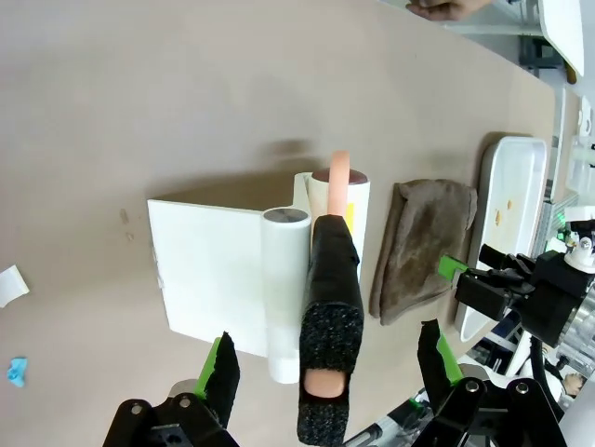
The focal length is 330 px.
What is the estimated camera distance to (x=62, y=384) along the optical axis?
0.20 m

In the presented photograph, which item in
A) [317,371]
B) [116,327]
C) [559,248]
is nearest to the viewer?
[317,371]

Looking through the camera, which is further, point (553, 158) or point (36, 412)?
point (553, 158)

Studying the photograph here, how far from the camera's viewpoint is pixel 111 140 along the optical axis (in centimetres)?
17.6

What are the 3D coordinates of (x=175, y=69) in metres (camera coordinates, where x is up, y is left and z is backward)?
(0.109, 0.082, -0.183)

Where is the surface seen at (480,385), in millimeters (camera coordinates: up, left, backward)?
(-45, -56, -90)

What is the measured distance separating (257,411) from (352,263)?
27.2cm

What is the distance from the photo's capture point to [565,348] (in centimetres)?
22.9

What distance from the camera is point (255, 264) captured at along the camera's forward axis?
188 millimetres

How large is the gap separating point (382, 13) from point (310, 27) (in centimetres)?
8.7

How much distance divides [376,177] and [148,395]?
29.1 cm

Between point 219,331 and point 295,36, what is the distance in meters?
0.22

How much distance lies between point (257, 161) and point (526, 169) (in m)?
0.59

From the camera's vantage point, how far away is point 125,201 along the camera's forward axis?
19.4cm

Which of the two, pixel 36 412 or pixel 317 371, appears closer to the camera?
pixel 317 371

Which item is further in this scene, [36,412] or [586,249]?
[586,249]

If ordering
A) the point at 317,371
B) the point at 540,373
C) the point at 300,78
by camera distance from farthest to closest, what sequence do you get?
the point at 540,373, the point at 300,78, the point at 317,371

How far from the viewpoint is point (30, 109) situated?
0.14m

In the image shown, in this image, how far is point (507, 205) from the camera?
54.9cm

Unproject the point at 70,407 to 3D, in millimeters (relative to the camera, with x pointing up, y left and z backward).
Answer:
(-135, 192, -204)

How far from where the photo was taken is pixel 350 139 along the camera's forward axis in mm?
284

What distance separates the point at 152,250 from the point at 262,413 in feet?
0.75

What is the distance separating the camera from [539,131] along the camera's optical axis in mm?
572
